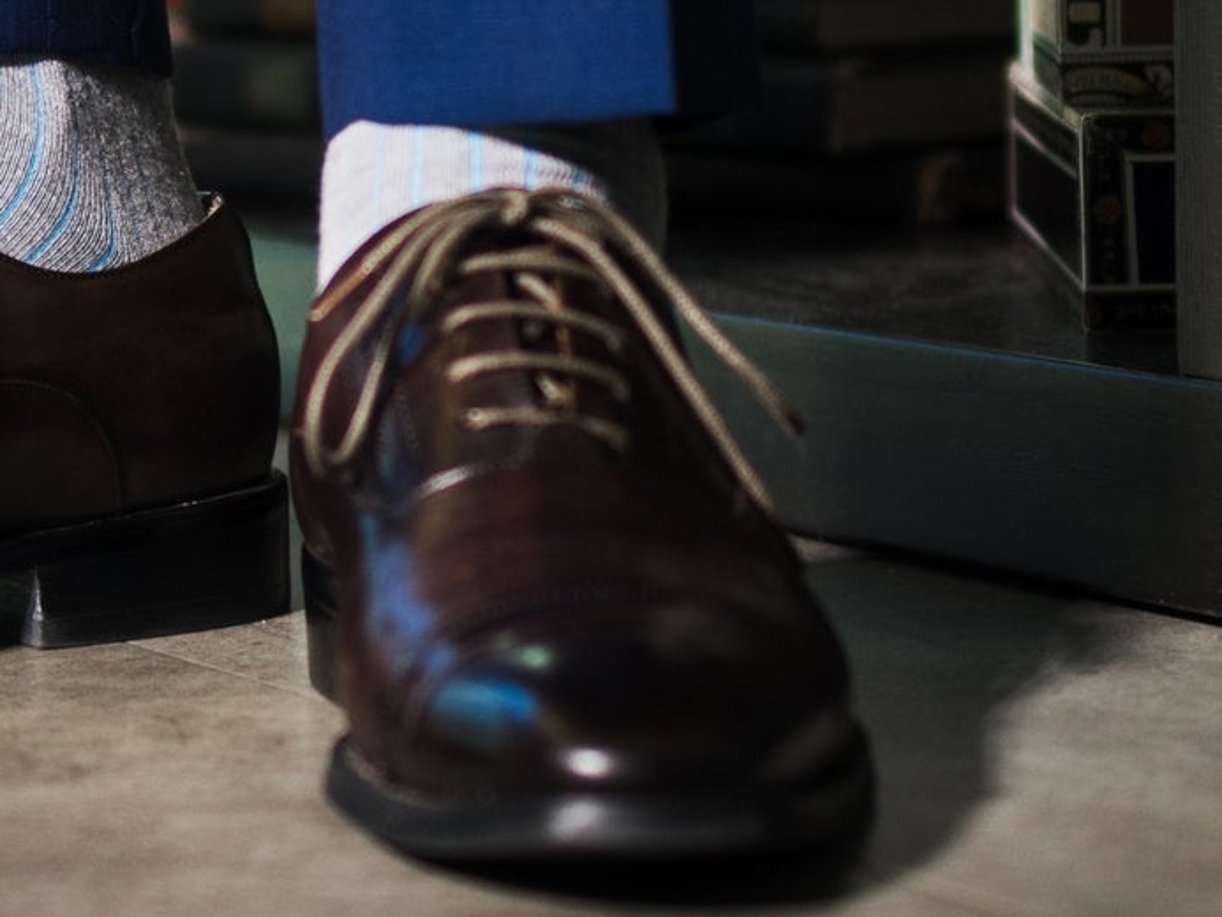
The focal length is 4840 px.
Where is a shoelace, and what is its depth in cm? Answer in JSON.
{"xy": [540, 277], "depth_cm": 108.4}
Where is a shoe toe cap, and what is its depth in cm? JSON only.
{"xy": [621, 711], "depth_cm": 98.0}
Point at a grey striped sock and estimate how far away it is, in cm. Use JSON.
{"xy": [20, 156], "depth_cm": 122.6}
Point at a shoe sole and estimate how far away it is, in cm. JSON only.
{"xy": [37, 565], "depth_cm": 121.9}
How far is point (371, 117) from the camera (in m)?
1.113
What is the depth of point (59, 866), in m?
1.039
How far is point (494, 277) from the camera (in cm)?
108.2
